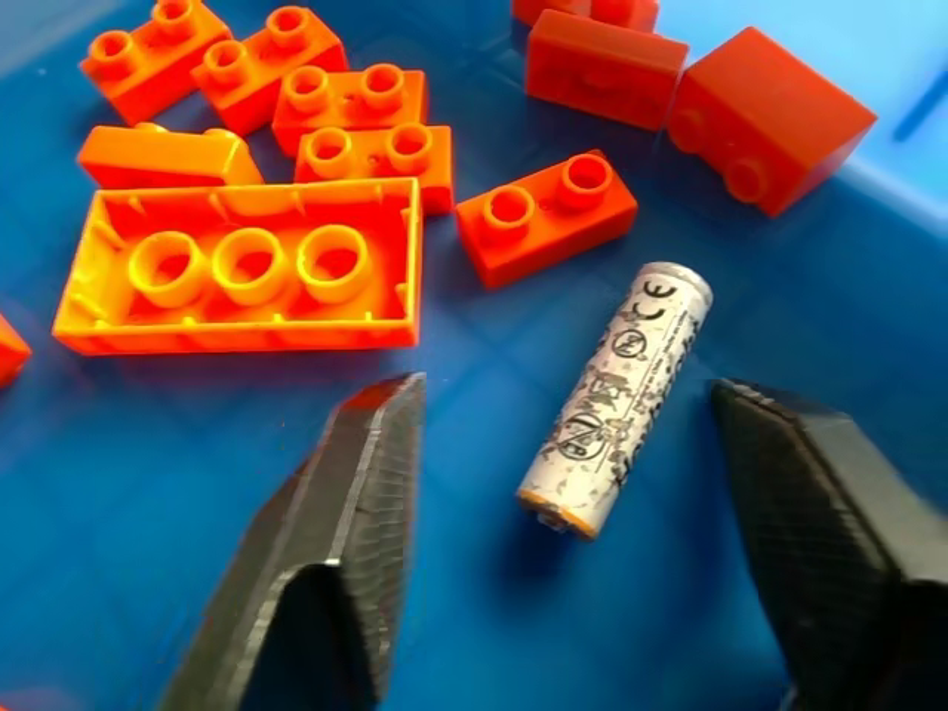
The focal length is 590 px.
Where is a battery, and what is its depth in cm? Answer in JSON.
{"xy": [615, 397], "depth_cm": 9.3}
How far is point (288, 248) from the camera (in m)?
0.113
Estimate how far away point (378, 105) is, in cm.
12.3
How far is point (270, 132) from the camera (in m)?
0.139
